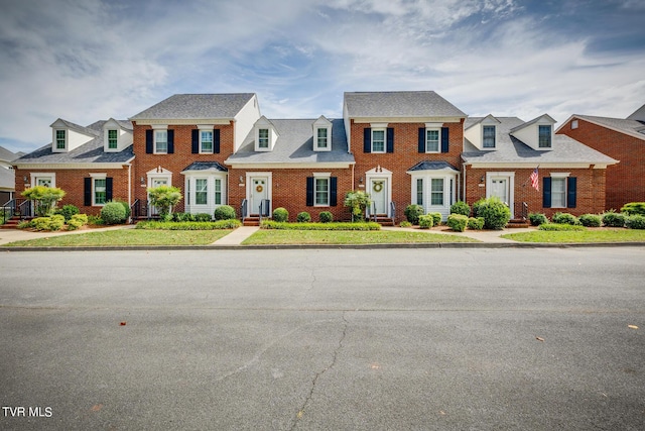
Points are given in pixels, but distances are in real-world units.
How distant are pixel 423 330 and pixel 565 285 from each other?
13.5ft

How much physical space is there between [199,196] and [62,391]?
18105 millimetres

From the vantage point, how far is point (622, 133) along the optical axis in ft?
73.6

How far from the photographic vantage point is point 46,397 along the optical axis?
2.72m

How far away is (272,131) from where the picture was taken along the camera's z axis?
20.9 metres

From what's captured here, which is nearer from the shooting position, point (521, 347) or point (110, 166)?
point (521, 347)

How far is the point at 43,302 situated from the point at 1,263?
5367mm

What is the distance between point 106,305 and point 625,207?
2607cm

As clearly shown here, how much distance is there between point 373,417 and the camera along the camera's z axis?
8.07 feet

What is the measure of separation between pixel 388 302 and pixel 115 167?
68.2 feet

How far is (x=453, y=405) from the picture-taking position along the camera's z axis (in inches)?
102

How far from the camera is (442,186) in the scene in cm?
1925

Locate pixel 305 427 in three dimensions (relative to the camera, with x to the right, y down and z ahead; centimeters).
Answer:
(-12, 159, 235)

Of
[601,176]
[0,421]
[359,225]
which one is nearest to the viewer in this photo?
[0,421]

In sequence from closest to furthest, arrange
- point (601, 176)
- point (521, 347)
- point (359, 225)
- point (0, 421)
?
1. point (0, 421)
2. point (521, 347)
3. point (359, 225)
4. point (601, 176)

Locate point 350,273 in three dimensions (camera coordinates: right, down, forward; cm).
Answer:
(66, 137, 745)

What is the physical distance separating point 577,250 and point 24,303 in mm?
14653

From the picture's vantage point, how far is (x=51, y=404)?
2645 mm

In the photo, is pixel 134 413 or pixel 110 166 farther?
pixel 110 166

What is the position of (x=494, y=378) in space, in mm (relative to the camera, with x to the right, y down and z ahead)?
(1637, 1546, 2986)

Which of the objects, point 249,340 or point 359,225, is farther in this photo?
point 359,225

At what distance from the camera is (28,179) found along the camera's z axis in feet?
65.3

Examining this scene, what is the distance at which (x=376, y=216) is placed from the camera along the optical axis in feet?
62.5
